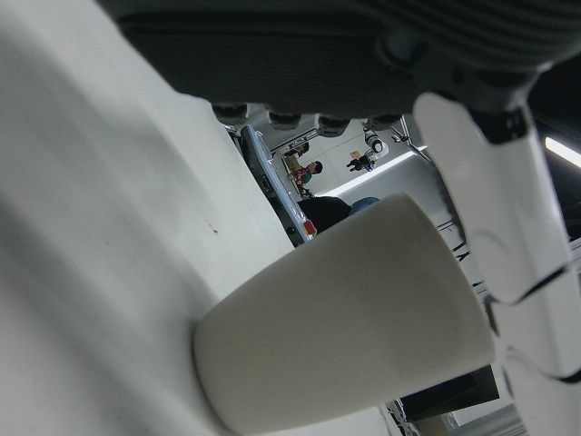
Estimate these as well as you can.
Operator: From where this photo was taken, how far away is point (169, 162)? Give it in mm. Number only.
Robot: 260
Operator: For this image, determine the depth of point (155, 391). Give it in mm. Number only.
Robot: 135
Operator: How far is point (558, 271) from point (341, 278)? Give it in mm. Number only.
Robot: 75
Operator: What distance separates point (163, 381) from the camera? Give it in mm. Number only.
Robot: 143
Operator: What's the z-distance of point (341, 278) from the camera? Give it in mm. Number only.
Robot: 144
